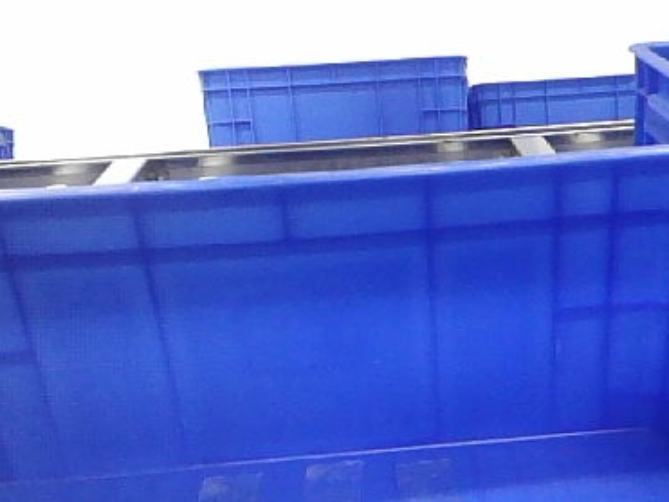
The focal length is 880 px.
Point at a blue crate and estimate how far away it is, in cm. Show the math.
Pixel: (366, 98)
Edges: (206, 108), (465, 93)
Size in the image = √((465 - 206)² + (108 - 93)²) = 259 px
Physical size ≈ 36.7 cm
Distance = focal length × physical size / size in the image = 880 × 36.7 / 259 = 124.7 cm
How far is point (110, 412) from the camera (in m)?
0.452
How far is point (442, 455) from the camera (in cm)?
46.8
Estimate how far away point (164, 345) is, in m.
0.438
